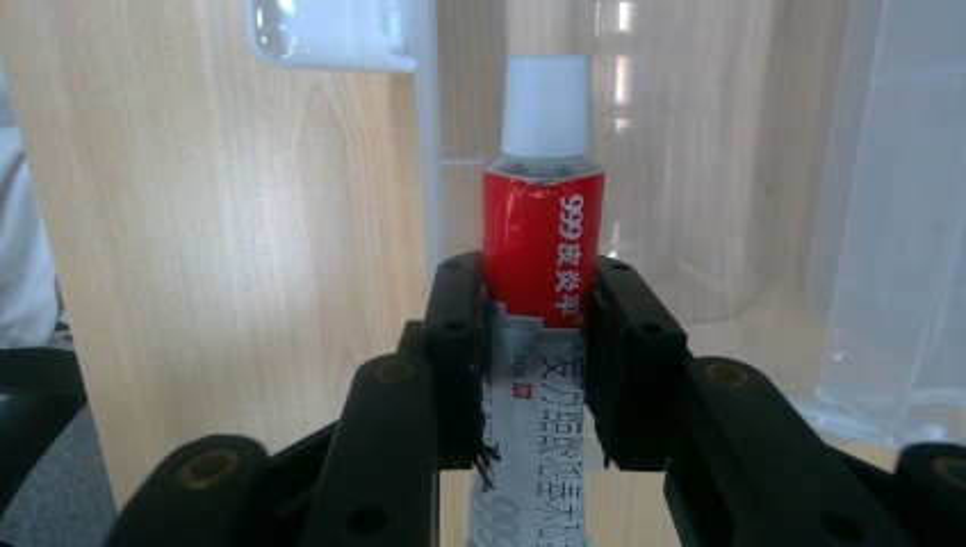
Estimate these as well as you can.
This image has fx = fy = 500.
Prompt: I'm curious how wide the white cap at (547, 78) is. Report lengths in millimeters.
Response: 14 millimeters

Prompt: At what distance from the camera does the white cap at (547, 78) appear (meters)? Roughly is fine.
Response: 0.08 meters

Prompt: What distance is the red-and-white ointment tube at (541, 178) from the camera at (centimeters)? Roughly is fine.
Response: 8 centimeters

